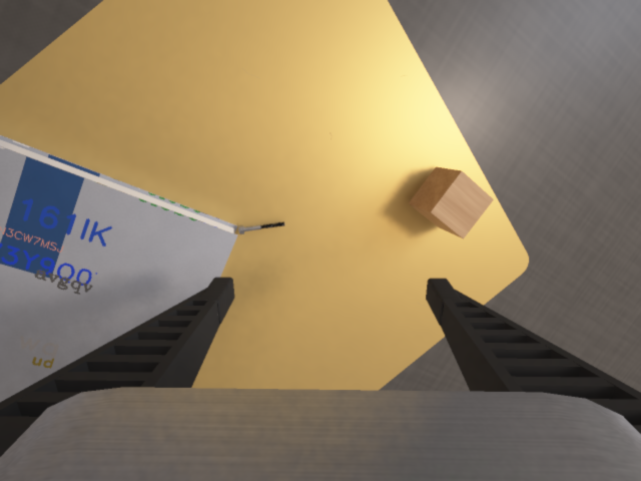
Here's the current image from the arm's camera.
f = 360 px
By my estimate, the cube located at (451, 200) is 0.212m from the camera.
Measured from the camera, the book located at (88, 261) is 0.185m away.
In the real scene, the book located at (88, 261) and the cube located at (451, 200) are separated by 0.199m, point to point.
